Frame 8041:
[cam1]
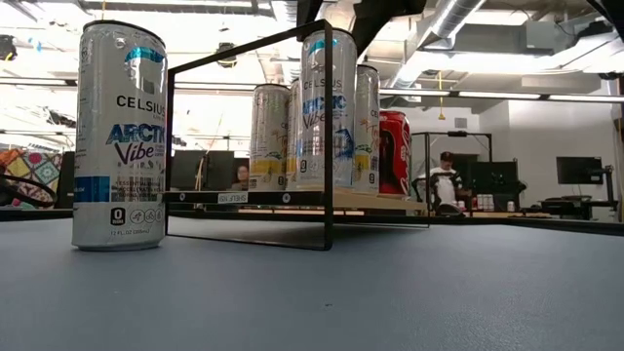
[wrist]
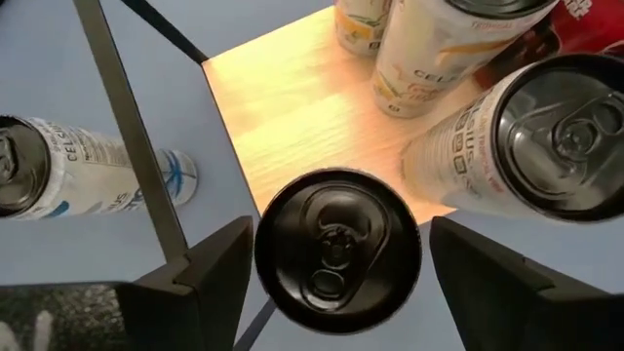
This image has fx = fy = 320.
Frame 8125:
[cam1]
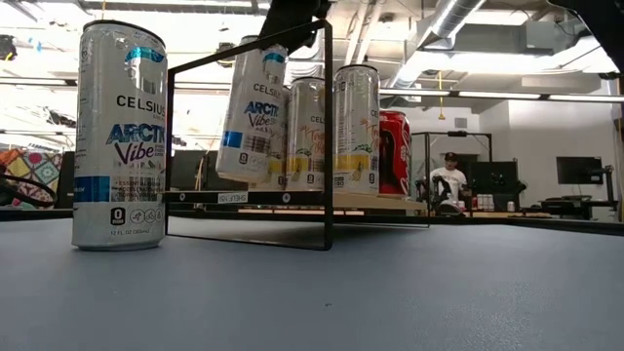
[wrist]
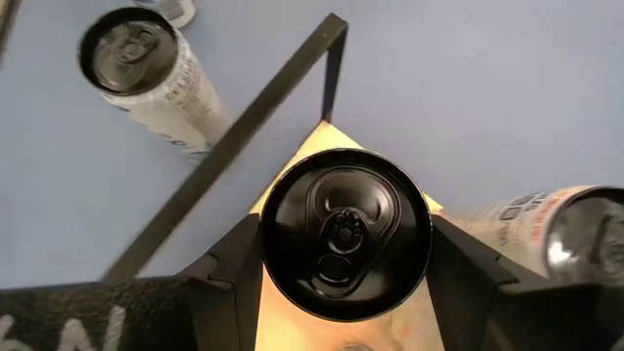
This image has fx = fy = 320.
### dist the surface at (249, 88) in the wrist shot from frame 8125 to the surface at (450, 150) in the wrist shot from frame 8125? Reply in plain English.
A straight line from the surface at (249, 88) in the wrist shot from frame 8125 to the surface at (450, 150) in the wrist shot from frame 8125 would be 21.9 cm long.

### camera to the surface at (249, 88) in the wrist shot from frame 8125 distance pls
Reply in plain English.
The range from the camera to the surface at (249, 88) in the wrist shot from frame 8125 is 33.1 cm.

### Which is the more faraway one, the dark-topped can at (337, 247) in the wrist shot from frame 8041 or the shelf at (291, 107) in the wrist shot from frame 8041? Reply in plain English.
Of the two, the dark-topped can at (337, 247) in the wrist shot from frame 8041 and the shelf at (291, 107) in the wrist shot from frame 8041, the farther is the shelf.

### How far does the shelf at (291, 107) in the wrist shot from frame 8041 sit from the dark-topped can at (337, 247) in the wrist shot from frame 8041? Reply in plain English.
The straight-line distance between the dark-topped can at (337, 247) in the wrist shot from frame 8041 and the shelf at (291, 107) in the wrist shot from frame 8041 is 18.4 cm.

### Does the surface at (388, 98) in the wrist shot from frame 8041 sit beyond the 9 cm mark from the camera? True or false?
True

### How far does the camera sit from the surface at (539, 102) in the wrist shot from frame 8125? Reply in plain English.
From where the picture was taken, the surface at (539, 102) in the wrist shot from frame 8125 is about 34.0 cm away.

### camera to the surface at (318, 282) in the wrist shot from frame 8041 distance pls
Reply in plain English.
The z-distance from the camera to the surface at (318, 282) in the wrist shot from frame 8041 is 9.5 cm.

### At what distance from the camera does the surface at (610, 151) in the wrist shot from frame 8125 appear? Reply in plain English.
The z-distance from the camera to the surface at (610, 151) in the wrist shot from frame 8125 is 33.2 cm.

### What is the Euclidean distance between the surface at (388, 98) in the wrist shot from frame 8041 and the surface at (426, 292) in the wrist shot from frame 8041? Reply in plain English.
The real-world distance between the surface at (388, 98) in the wrist shot from frame 8041 and the surface at (426, 292) in the wrist shot from frame 8041 is approximately 17.2 cm.

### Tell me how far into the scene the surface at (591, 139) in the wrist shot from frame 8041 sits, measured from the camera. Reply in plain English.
The surface at (591, 139) in the wrist shot from frame 8041 sits 9.1 cm from the camera.

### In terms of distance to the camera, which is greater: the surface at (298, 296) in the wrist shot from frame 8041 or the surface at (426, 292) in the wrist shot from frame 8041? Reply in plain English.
Measured from the camera, the farther of the surface at (298, 296) in the wrist shot from frame 8041 and the surface at (426, 292) in the wrist shot from frame 8041 is the surface at (426, 292) in the wrist shot from frame 8041.

